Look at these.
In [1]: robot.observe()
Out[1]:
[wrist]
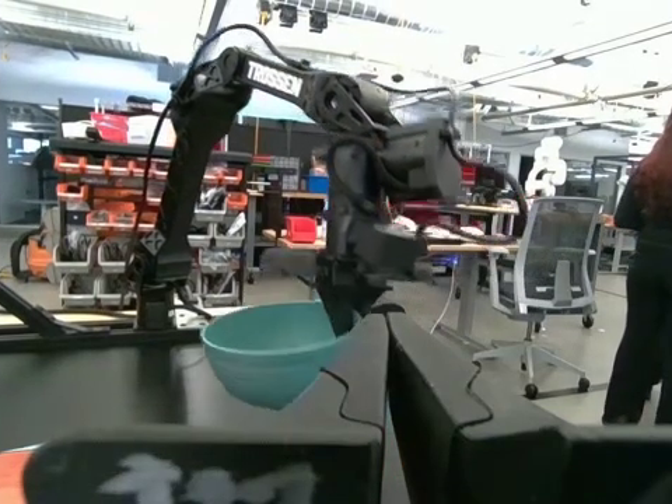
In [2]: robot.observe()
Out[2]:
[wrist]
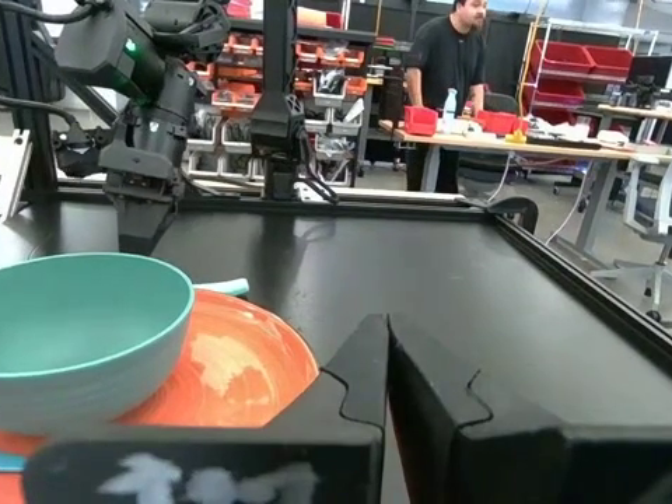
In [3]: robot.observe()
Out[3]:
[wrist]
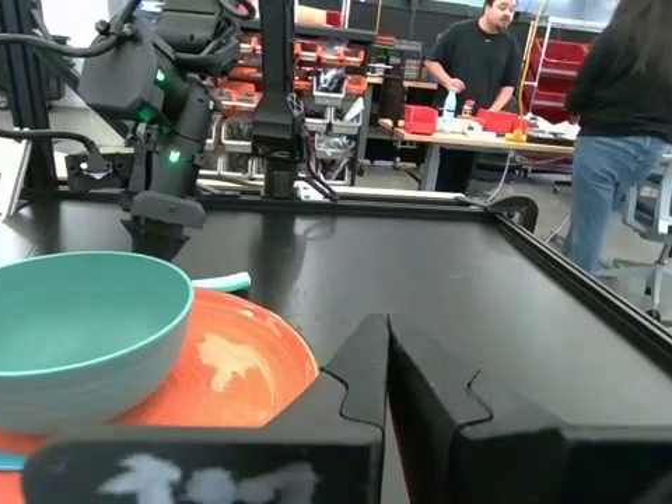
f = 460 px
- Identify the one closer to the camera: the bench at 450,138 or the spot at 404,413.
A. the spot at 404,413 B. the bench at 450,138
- A.
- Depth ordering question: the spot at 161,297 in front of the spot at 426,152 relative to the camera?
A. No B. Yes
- B.
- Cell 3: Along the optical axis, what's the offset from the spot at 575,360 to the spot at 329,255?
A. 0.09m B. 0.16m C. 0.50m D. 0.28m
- B.
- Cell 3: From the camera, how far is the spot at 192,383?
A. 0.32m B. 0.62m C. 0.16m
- A.
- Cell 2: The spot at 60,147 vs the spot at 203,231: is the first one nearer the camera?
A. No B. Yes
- B.
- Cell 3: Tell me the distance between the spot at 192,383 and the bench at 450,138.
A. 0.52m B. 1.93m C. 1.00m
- B.
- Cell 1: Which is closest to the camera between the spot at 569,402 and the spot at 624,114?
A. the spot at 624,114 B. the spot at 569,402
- B.
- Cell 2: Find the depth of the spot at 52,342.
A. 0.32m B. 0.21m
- A.
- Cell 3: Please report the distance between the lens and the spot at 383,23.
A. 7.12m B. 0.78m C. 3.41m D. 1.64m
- C.
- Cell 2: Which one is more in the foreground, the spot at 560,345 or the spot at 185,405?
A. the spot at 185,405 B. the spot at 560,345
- A.
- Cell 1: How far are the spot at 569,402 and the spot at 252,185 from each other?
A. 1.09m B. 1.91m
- B.
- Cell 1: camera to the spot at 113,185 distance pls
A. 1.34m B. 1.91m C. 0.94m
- B.
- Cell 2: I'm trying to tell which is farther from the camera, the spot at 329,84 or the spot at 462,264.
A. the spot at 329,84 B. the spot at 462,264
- A.
